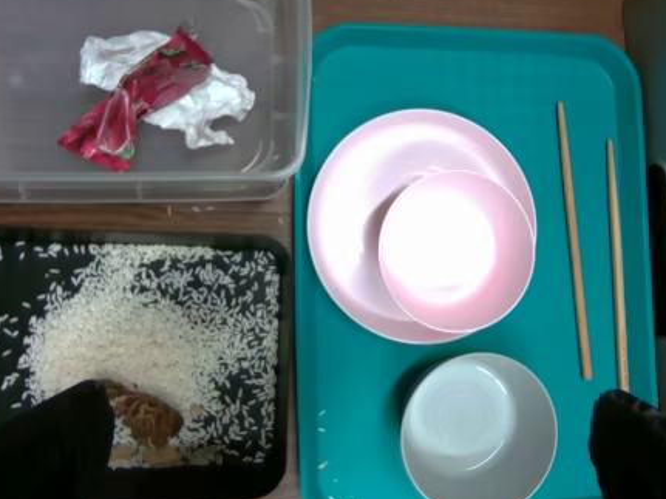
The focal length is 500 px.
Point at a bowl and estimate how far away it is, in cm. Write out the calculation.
Location: (481, 424)
Edge pixels: (402, 431), (557, 431)
Apparent size = 557 - 402 = 155 px
Physical size ≈ 11.6 cm
Depth = focal length * physical size / apparent size = 500 * 11.6 / 155 = 37.4 cm
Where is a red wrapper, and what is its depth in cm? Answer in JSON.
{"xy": [172, 70], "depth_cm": 32.7}
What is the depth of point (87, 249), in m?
0.38
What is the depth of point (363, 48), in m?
0.42
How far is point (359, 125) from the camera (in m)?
0.42
